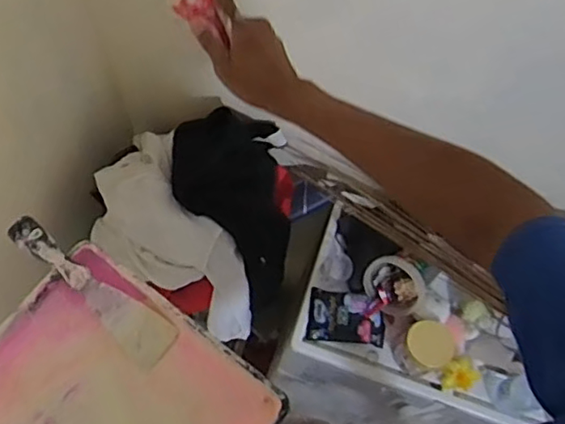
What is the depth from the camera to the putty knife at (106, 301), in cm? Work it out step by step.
Edges: (17, 219), (166, 353)
Physical size across the line of sight ≈ 20.6 cm
Size in the image = √((166 − 17)² + (353 − 219)²) = 200 px
Focal length ≈ 600 px
Distance from the camera = focal length × physical size / size in the image = 600 × 20.6 / 200 = 61.8 cm
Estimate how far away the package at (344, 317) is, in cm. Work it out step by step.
Edges: (308, 314), (384, 324)
Physical size across the line of sight ≈ 16.1 cm
Size in the image = √((384 − 308)² + (324 − 314)²) = 77 px
Distance from the camera = focal length × physical size / size in the image = 600 × 16.1 / 77 = 125.5 cm
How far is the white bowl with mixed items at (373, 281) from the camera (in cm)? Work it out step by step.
Edges: (363, 285), (426, 285)
Physical size across the line of sight ≈ 12.8 cm
Size in the image = 426 − 363 = 63 px
Distance from the camera = focal length × physical size / size in the image = 600 × 12.8 / 63 = 121.9 cm
